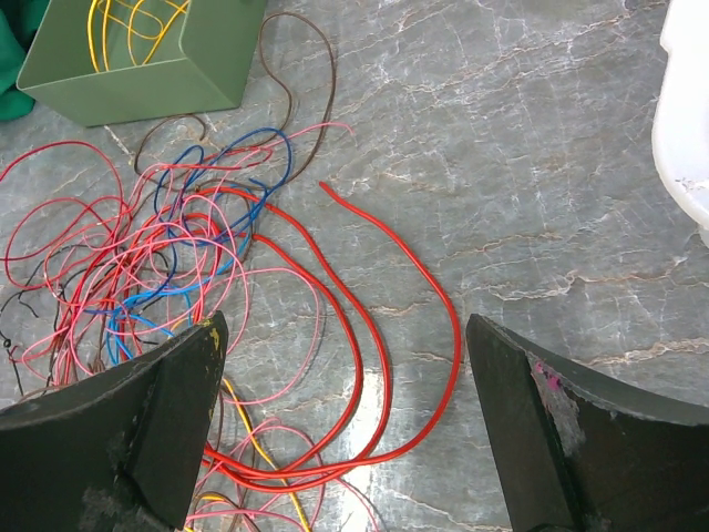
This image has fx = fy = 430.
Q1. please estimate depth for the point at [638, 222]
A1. Measured from the camera, the point at [638, 222] is 214 mm away.

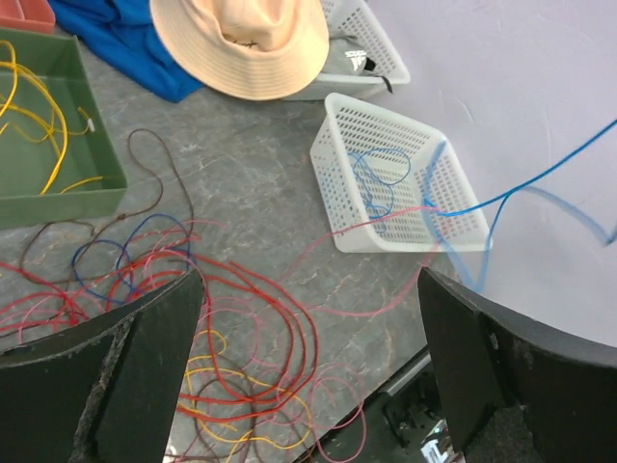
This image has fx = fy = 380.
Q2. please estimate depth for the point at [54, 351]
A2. Measured from the camera, the point at [54, 351] is 72 mm away.

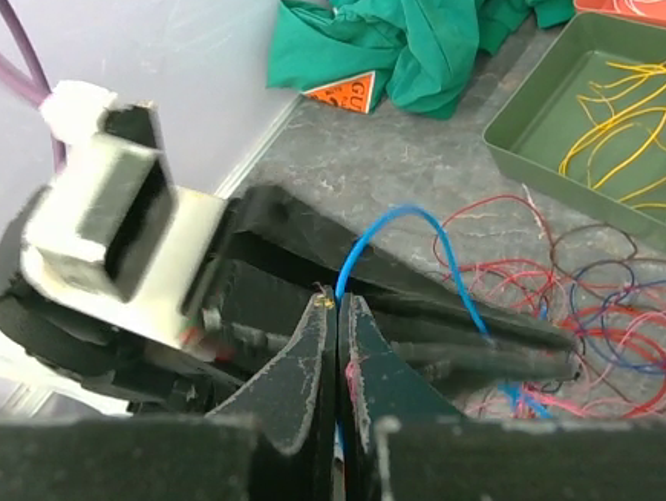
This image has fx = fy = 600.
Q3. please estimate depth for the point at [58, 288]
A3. Measured from the camera, the point at [58, 288] is 203 mm away.

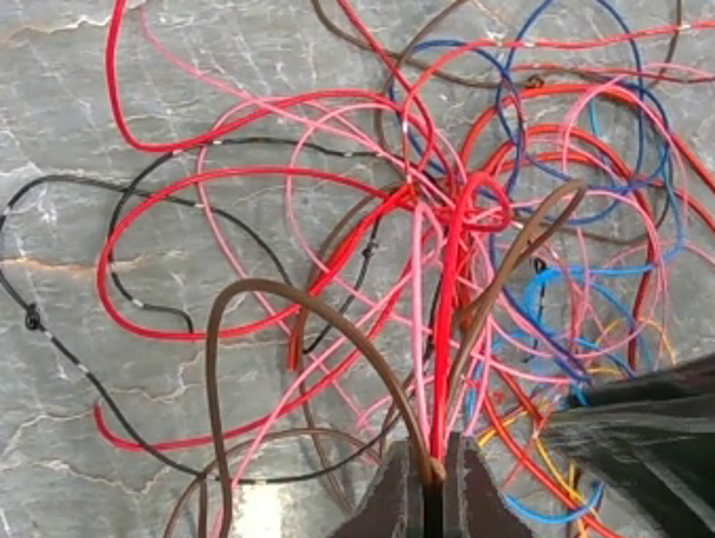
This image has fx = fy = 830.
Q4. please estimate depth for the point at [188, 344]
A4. Measured from the camera, the point at [188, 344] is 260 mm away.

